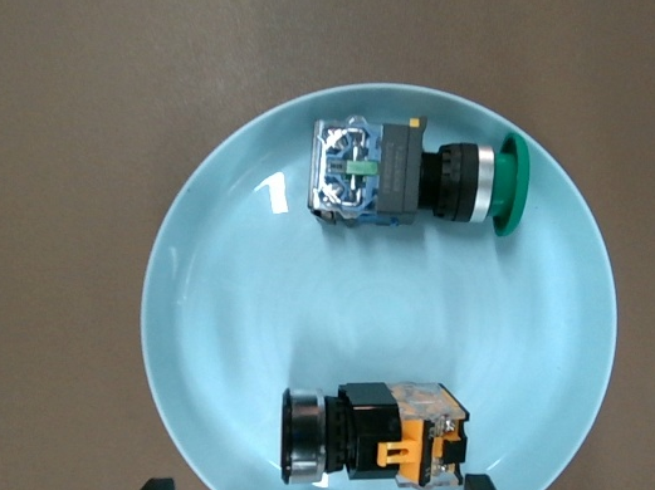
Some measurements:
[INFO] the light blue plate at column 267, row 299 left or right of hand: Left
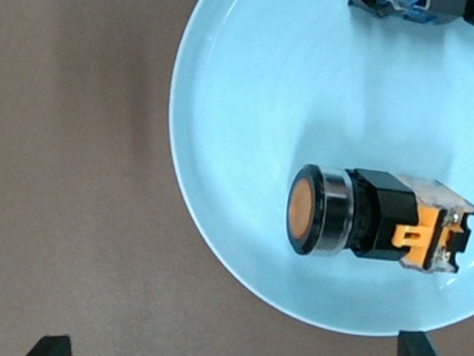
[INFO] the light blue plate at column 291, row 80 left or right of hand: Right
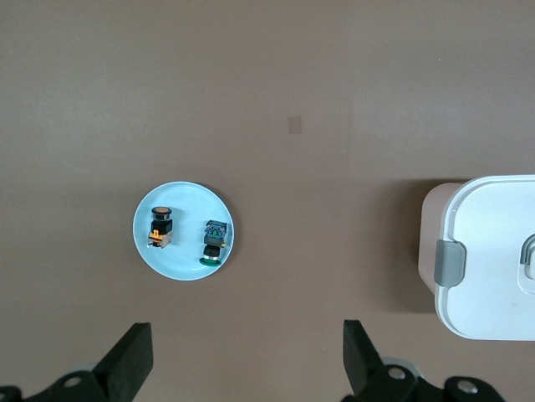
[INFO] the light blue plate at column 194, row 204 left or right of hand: Left
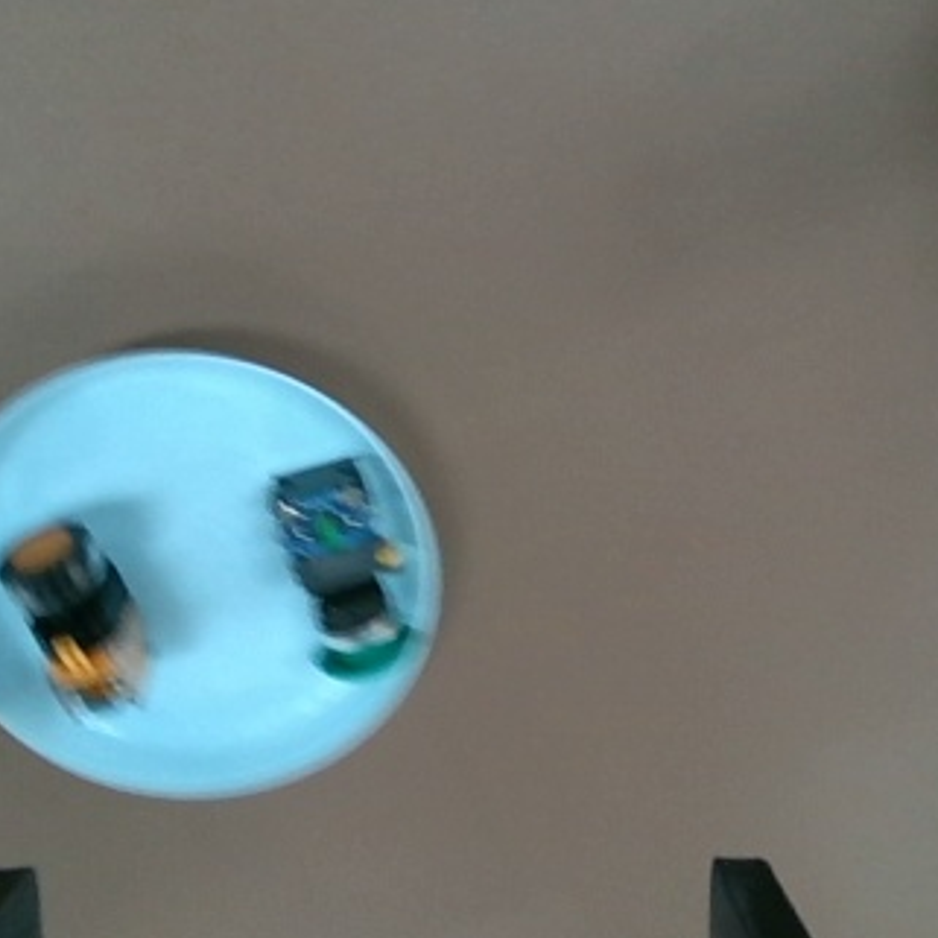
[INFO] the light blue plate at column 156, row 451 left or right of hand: Left
